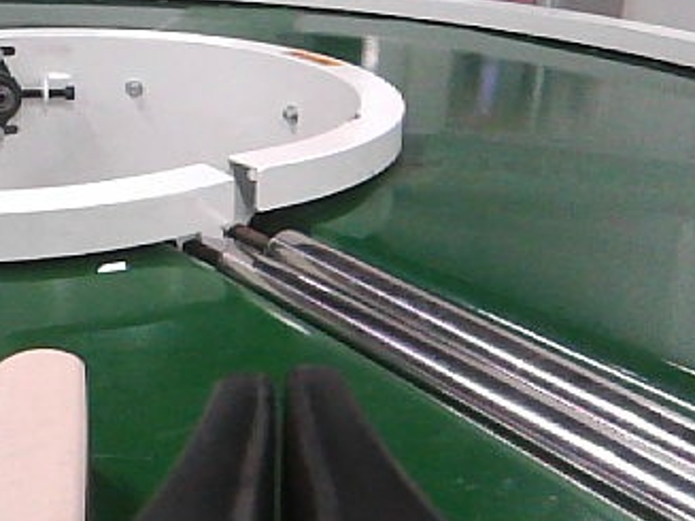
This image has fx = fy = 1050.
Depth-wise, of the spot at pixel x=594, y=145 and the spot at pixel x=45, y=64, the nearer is the spot at pixel x=594, y=145.
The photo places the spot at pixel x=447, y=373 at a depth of 54.5 cm.
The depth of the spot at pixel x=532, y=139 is 98.1 cm.
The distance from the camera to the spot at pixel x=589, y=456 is 48.3 cm.
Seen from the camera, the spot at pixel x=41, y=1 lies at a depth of 158.3 cm.
